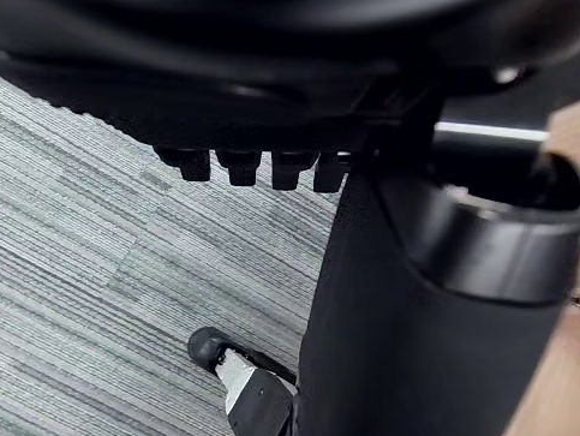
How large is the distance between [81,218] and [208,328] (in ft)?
0.83

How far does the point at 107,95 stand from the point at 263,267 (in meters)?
0.53

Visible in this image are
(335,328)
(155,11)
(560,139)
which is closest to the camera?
(155,11)

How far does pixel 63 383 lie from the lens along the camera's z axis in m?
0.48

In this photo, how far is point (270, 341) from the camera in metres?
0.56

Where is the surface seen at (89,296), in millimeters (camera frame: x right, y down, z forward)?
(-296, 115, 506)

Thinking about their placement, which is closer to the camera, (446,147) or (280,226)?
(446,147)

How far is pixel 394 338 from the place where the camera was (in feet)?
0.15

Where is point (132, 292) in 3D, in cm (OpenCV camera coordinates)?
(-23.8, 11.3, 52.1)

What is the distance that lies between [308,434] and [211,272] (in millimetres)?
505

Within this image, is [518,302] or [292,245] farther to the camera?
[292,245]

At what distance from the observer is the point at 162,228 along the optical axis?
0.55 meters

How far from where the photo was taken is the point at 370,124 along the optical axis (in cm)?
5.8

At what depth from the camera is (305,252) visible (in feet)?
1.95

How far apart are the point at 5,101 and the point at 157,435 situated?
54.7cm

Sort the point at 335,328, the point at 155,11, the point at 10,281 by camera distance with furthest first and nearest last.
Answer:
1. the point at 10,281
2. the point at 335,328
3. the point at 155,11

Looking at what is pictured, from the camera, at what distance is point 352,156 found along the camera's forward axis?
7.5 centimetres

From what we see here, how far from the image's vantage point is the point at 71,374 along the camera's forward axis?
1.592ft

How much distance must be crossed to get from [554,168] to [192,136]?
0.198ft

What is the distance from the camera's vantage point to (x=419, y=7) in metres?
0.04

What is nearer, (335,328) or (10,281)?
(335,328)

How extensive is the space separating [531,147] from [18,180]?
2.075ft

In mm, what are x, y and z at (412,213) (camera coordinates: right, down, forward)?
(15, -1, 45)
